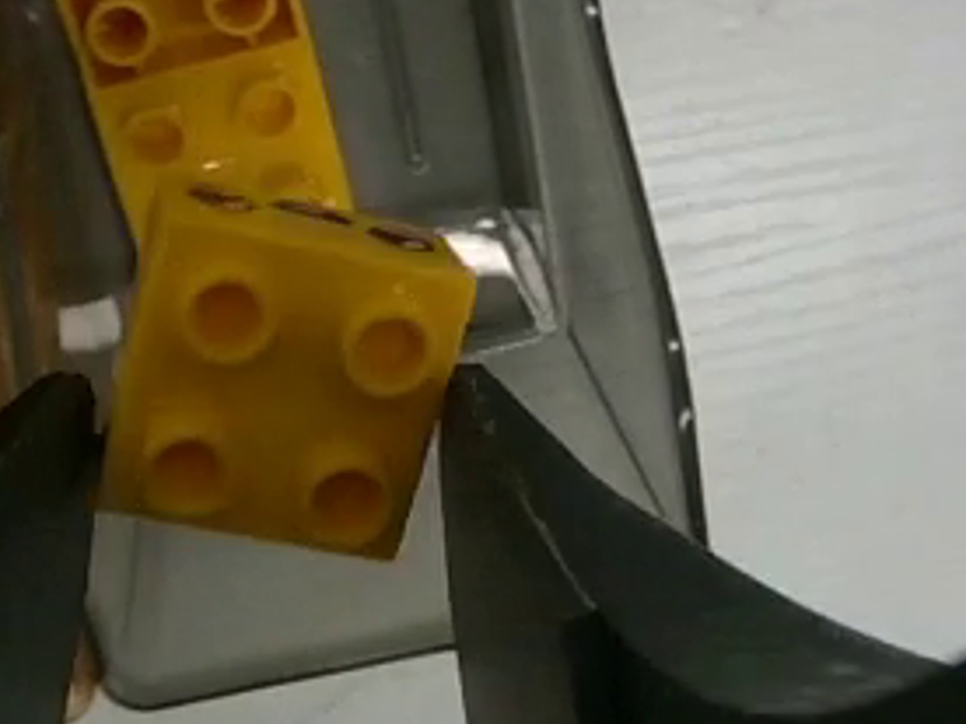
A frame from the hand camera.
**Question:** Find the true width of the yellow lego at pixel 295,334. (in inches) Number only.
**Answer:** 1.3

